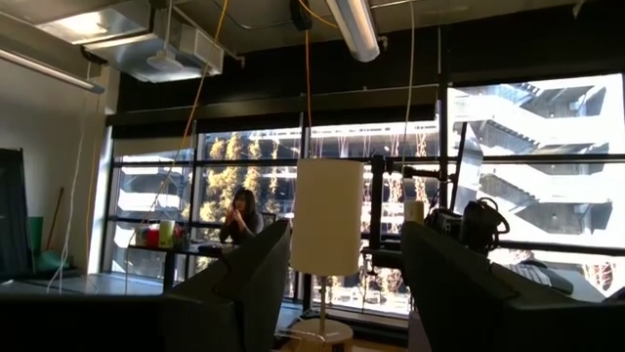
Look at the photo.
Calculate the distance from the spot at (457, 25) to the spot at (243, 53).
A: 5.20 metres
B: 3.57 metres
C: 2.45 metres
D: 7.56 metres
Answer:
C: 2.45 metres
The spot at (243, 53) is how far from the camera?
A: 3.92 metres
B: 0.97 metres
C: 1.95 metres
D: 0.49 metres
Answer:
A: 3.92 metres
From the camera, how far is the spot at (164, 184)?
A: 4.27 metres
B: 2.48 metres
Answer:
A: 4.27 metres
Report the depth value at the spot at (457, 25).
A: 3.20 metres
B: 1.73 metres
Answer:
A: 3.20 metres
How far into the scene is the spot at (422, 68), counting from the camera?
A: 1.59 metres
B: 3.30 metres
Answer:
B: 3.30 metres
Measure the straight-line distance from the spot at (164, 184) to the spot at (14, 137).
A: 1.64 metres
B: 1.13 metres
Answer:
A: 1.64 metres
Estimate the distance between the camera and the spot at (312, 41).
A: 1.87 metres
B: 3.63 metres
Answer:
B: 3.63 metres
